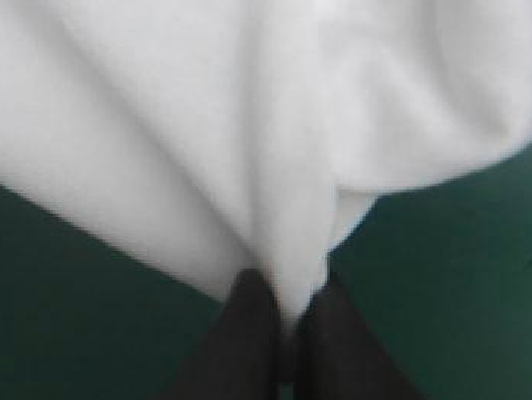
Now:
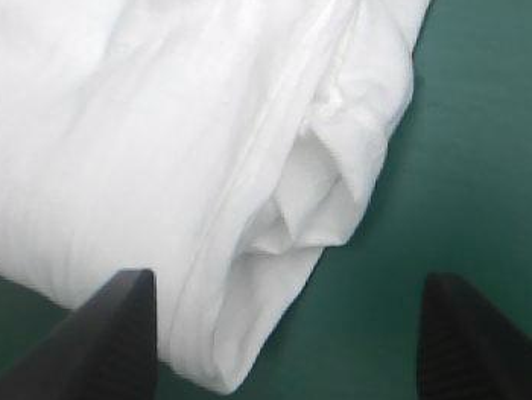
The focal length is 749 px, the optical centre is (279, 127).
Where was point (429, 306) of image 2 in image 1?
on the gripper
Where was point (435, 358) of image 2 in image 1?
on the gripper
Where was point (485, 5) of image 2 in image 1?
out of view
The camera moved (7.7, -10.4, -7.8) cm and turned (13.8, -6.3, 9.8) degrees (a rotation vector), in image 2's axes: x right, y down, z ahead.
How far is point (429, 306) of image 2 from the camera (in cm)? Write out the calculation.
Match in image 1: it moves with the camera, so can't triangulate
Estimated depth ≈ 11.3 cm
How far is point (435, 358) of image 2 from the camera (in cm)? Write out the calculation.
Match in image 1: it moves with the camera, so can't triangulate
Estimated depth ≈ 11.0 cm
